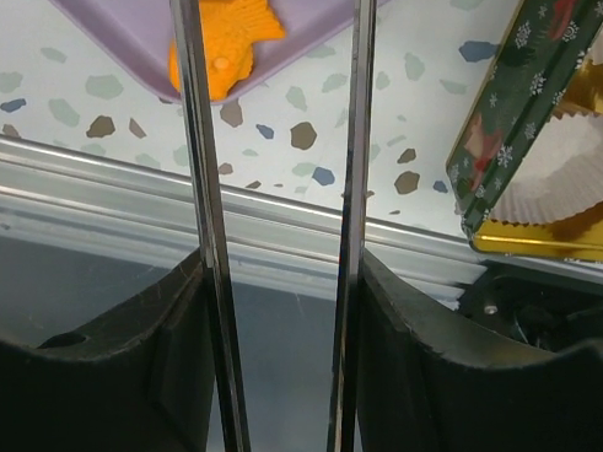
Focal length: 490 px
1. How far do the fingertips need to slide left or right to match up with the fish-shaped cookie seen at <236, 33>?
0.8 inches left.
